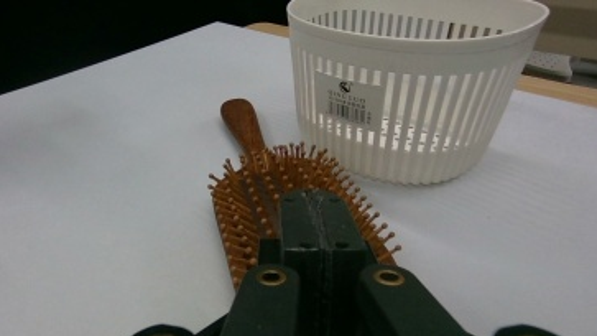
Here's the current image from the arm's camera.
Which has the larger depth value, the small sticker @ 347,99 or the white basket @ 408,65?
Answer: small sticker
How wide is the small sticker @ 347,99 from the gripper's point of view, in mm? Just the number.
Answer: 24
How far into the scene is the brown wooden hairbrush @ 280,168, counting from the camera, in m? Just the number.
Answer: 0.22
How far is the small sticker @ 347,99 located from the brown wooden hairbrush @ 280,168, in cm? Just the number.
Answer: 6
